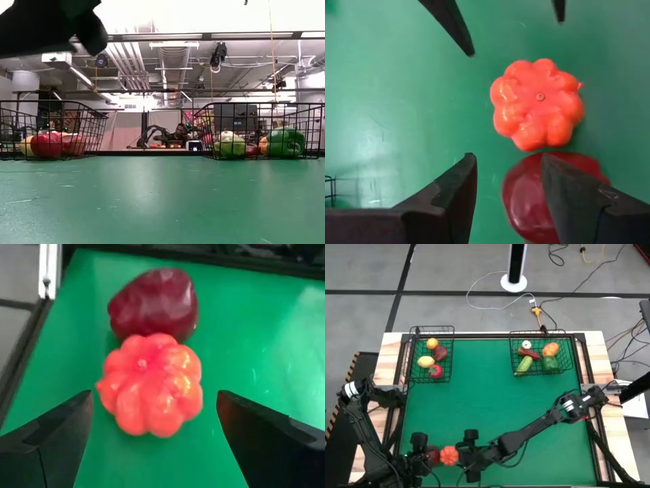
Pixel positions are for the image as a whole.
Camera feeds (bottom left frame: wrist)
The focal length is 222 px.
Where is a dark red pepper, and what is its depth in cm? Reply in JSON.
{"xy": [154, 302], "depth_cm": 18.6}
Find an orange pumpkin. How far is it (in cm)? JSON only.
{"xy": [151, 384], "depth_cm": 14.6}
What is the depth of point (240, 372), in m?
0.234
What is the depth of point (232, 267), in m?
0.338
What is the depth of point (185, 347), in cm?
16.2
